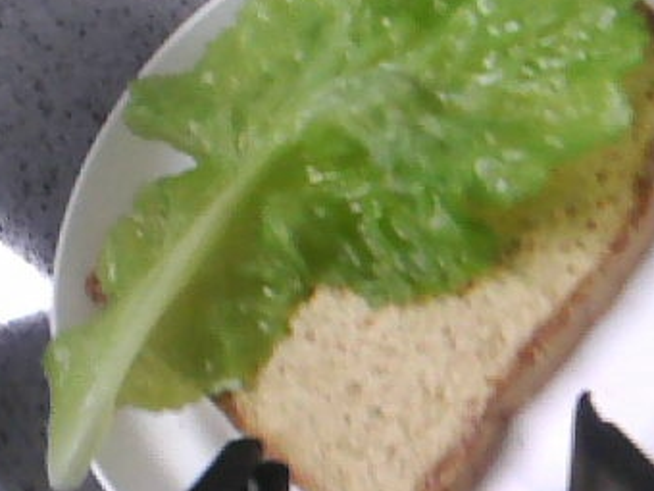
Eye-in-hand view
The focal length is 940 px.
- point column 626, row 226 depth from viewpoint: 201 millimeters.
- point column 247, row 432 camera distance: 219 millimeters.
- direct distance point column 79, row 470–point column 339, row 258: 71 millimeters.
